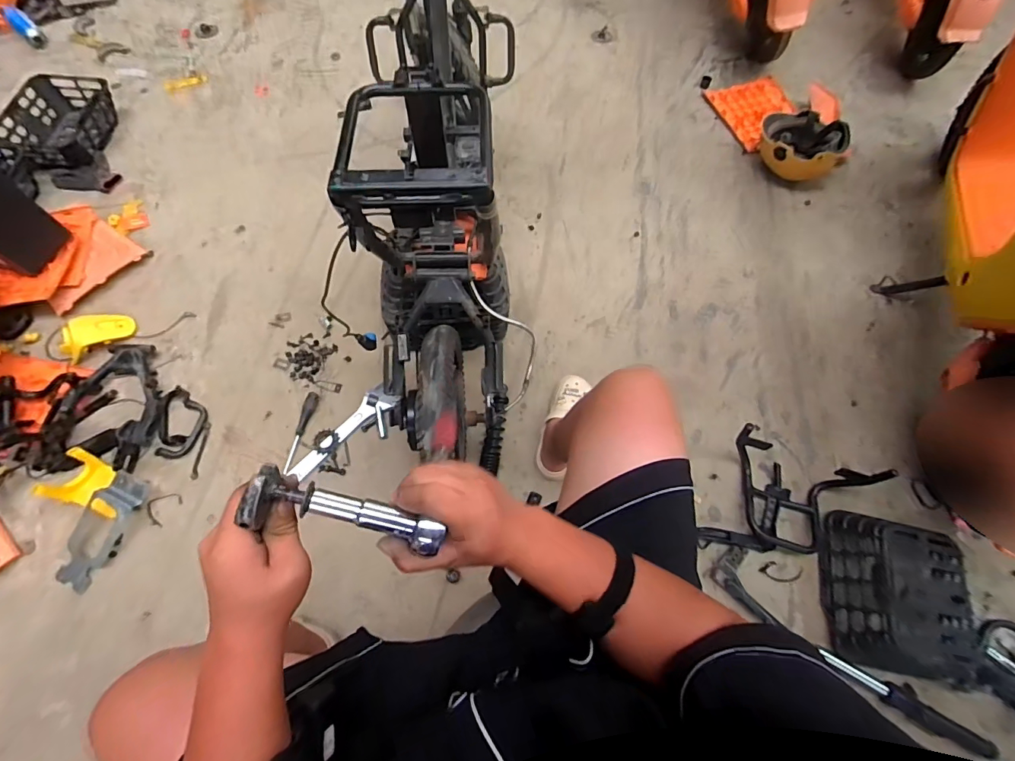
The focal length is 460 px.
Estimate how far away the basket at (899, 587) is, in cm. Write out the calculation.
Opposite edges: (900, 523), (901, 675)
Physical size ≈ 33.2 cm
Apparent size = sqrt((901 - 900)^2 + (675 - 523)^2) = 152 px
Distance = focal length * physical size / apparent size = 460 * 33.2 / 152 = 100.5 cm
